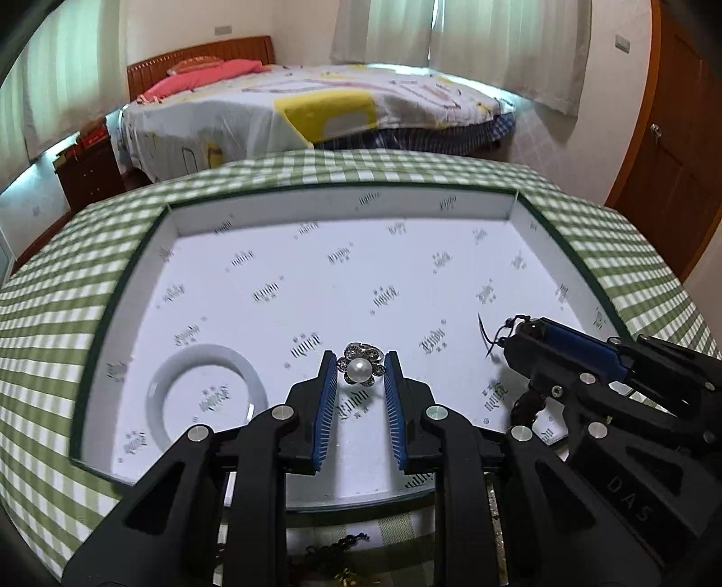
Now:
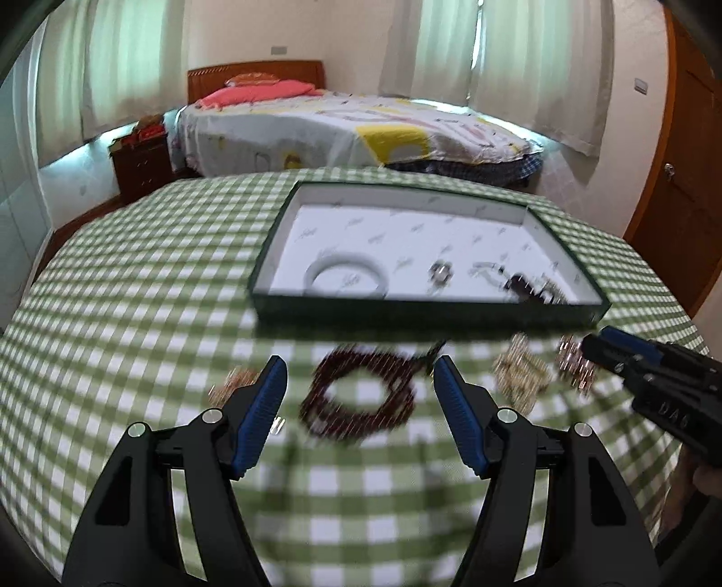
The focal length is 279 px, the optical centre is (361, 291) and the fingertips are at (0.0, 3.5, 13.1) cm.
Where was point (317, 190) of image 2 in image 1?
[194, 212]
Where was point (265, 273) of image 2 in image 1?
[100, 395]
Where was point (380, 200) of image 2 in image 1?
[286, 212]
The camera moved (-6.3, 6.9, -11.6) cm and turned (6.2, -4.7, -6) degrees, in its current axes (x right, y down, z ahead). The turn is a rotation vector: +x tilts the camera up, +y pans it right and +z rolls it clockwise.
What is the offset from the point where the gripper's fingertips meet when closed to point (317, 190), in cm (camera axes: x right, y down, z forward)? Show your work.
Same point in image 1: (194, 212)
Lens distortion: too large to triangulate
Depth by eye ≈ 33.3 cm
Right of the camera ≈ -5.6 cm
Down from the camera ≈ -12.7 cm
Offset = (right, down, depth) - fingertips = (-5.6, -12.7, 33.3) - (0.0, 3.5, 13.1) = (-5.6, -16.2, 20.2) cm
Is that point where the fingertips would close? no
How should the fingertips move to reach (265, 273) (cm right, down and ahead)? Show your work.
Same point in image 1: (100, 395)
Lens distortion: too large to triangulate
Depth by eye ≈ 21.3 cm
Right of the camera ≈ -7.7 cm
Down from the camera ≈ -1.4 cm
Offset = (right, down, depth) - fingertips = (-7.7, -1.4, 21.3) - (0.0, 3.5, 13.1) = (-7.7, -4.9, 8.2) cm
Is that point where the fingertips would close? no
